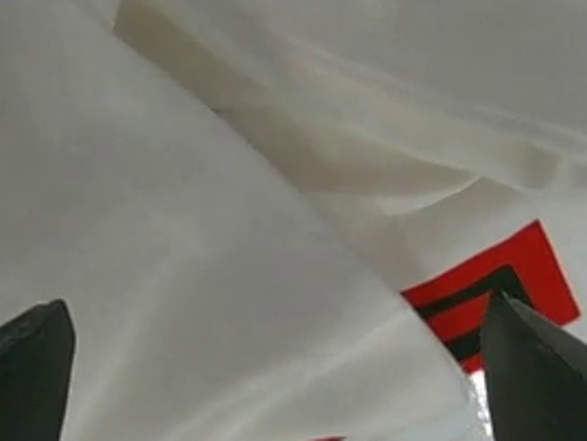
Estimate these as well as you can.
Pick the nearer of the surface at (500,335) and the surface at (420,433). That would be the surface at (500,335).
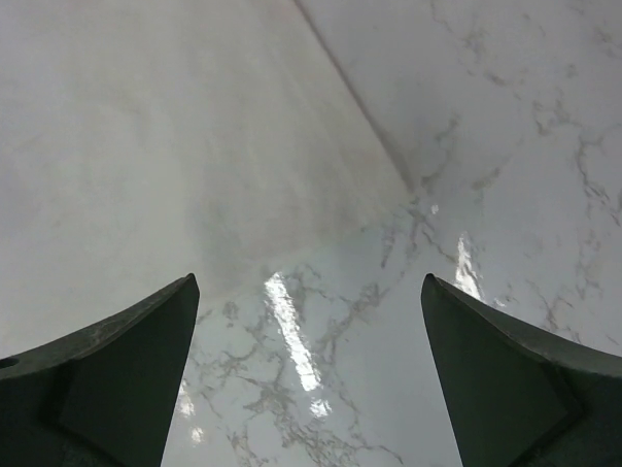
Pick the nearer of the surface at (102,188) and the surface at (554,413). That would be the surface at (554,413).
